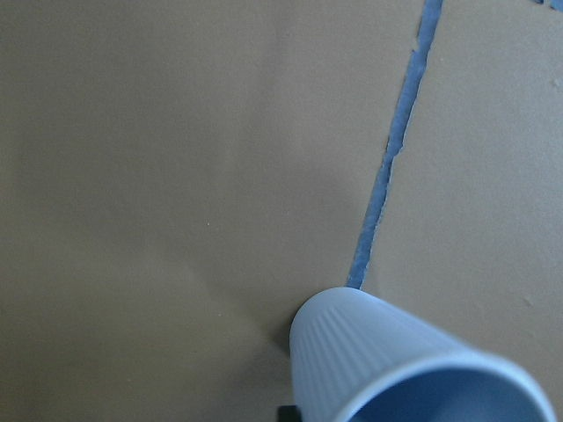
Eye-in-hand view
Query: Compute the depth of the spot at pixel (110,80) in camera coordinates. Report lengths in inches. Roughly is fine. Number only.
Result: 8
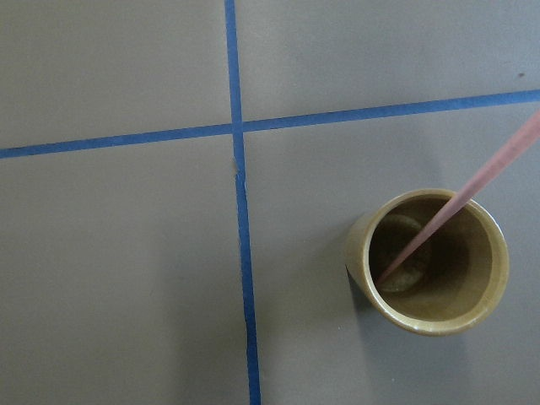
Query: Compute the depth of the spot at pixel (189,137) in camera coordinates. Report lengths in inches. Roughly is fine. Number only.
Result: 15
